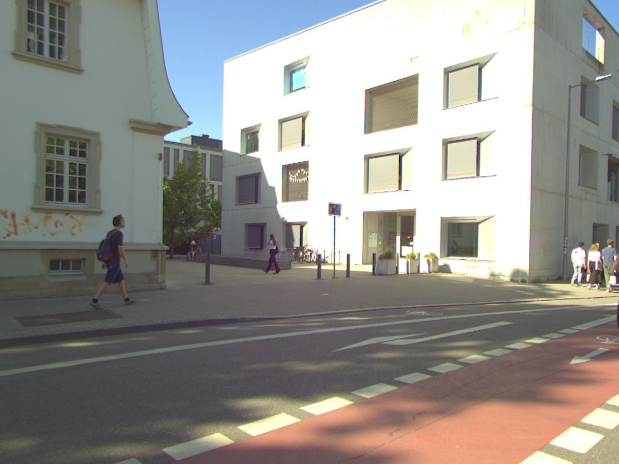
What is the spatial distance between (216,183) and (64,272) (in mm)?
53156

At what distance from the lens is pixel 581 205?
23.1 m

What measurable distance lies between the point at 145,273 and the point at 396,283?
856 centimetres

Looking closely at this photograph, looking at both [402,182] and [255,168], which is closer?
[402,182]

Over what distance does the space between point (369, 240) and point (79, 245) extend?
699 inches

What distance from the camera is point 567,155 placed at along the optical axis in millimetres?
21908

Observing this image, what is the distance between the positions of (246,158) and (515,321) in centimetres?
2784

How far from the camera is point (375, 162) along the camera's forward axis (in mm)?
26125

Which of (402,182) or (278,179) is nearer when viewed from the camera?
(402,182)

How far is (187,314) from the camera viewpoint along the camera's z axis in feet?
29.9

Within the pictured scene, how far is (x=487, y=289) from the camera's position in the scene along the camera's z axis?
1618cm

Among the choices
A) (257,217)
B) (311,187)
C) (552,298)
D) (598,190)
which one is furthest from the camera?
(257,217)

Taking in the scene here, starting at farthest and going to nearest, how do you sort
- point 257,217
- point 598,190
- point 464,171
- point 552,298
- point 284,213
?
point 257,217 → point 284,213 → point 598,190 → point 464,171 → point 552,298

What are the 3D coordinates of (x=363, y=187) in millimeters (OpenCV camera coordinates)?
(3010, -2393, 26314)

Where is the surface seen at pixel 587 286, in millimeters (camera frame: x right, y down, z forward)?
(10784, 2035, 18461)

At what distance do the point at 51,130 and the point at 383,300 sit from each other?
358 inches

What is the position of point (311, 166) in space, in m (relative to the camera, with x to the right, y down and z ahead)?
(0.09, -3.93, 29.58)

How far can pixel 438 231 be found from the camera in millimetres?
22755

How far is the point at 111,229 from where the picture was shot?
9.86m

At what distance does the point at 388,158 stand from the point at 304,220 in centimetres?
716

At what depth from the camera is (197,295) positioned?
11.7 metres

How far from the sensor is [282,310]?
34.2 ft
